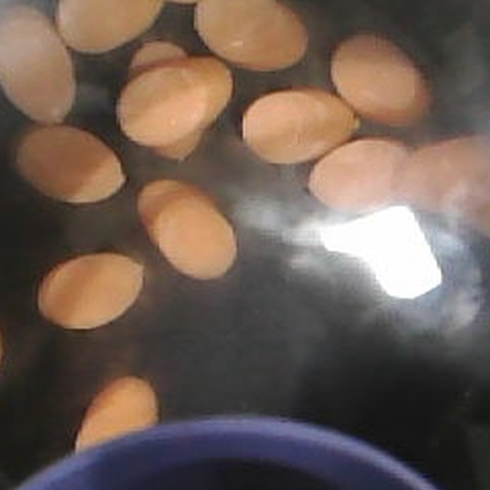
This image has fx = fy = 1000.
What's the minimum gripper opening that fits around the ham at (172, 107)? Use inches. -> Somewhere near 0.8 in.
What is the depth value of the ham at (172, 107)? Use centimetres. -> Looks like 22.0 cm.
